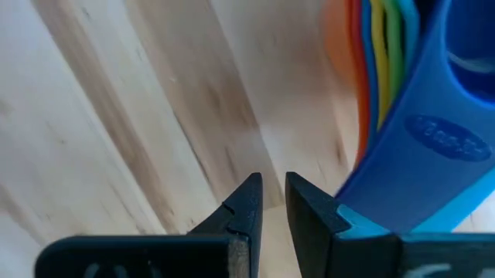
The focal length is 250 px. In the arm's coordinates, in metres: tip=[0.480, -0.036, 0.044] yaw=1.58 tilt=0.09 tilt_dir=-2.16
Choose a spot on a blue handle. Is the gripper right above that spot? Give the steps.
Blue handle: pixel (433, 147)
Spot straight below the gripper: (275, 148)
Gap right in the image ≈ 0.049 m
Gap up in the image ≈ 0.025 m
Image right, in the arm's axes = (cos(yaw), sin(yaw)) = (cos(1.58), sin(1.58)) = (-0.009, 1.000)
Image up, in the arm's axes = (-sin(yaw), cos(yaw)) = (-1.000, -0.009)
Move = gap right · image right + gap up · image up = 0.049 · (-0.009, 1.000) + 0.025 · (-1.000, -0.009) = (-0.025, 0.049) m
Target = tip + move = (0.480, -0.036) + (-0.025, 0.049) = (0.455, 0.013) m
Length of the move = √((-0.025)² + 0.049²) = 0.055 m
Lined up (within 0.02 m)? 0.055 ≥ 0.02, so no
